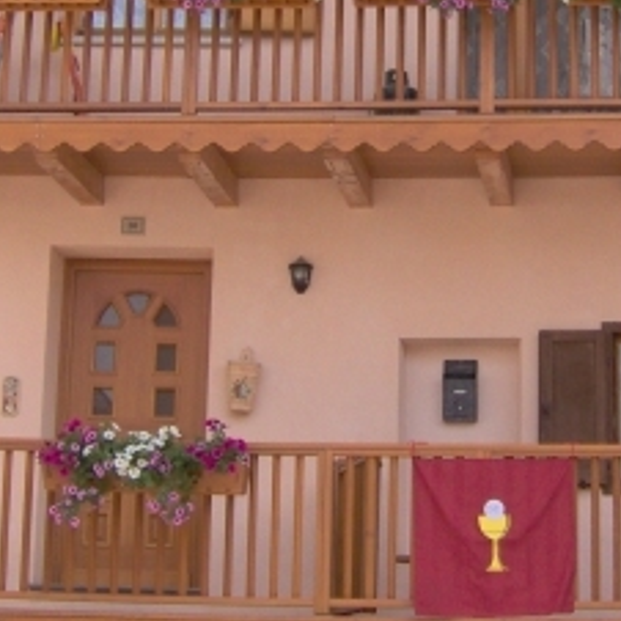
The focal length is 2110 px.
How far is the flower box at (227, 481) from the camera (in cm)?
1344.5
